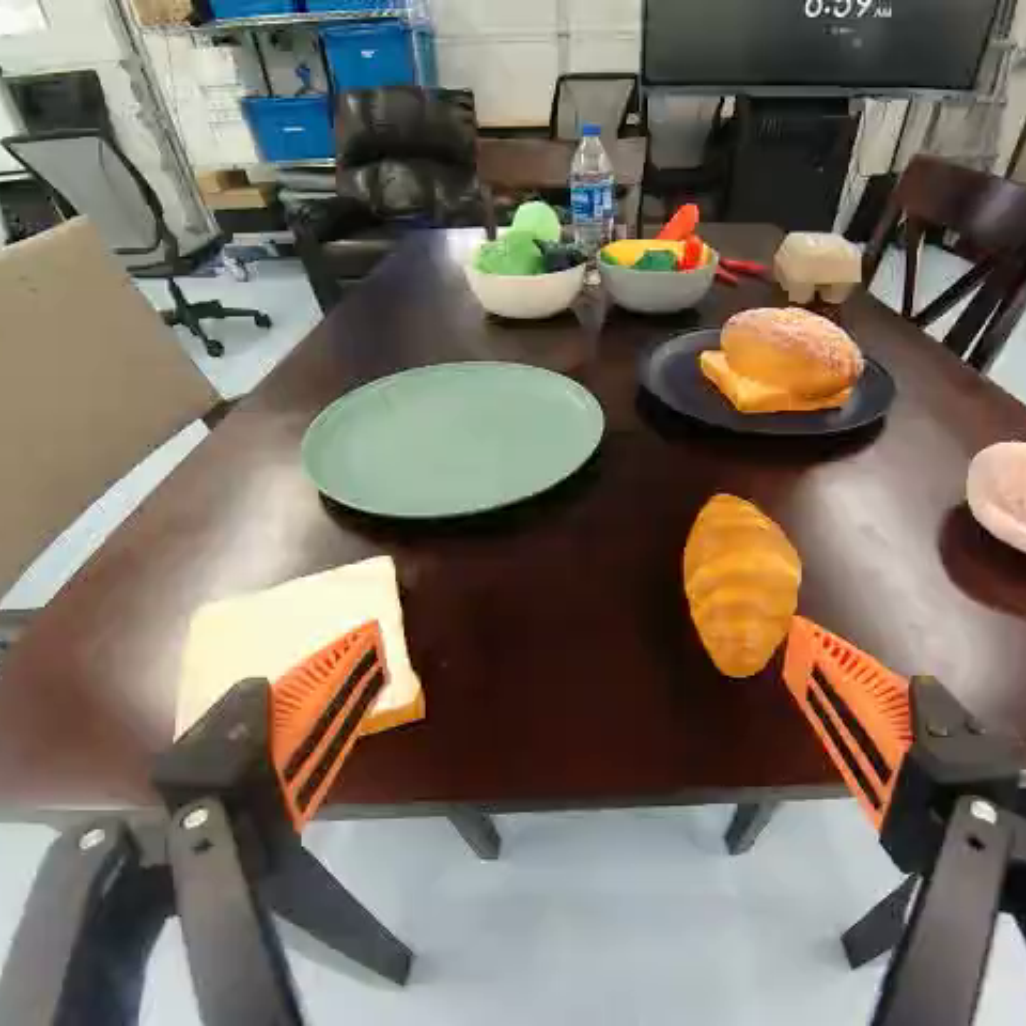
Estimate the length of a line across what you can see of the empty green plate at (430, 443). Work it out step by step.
True size ≈ 24.5 cm
Edge pixels: (301, 457), (603, 425)
Size in pixels = √((603 − 301)² + (457 − 425)²) = 304 px
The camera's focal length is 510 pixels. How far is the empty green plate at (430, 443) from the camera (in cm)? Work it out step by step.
Depth = focal length × true size / size in pixels = 510 × 24.5 / 304 = 41.1 cm
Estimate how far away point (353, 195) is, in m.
2.516
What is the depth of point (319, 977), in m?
0.723
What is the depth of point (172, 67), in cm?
252.1
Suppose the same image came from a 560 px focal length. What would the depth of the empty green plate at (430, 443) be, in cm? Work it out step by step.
Depth = focal length × true size / size in pixels = 560 × 24.5 / 304 = 45.1 cm
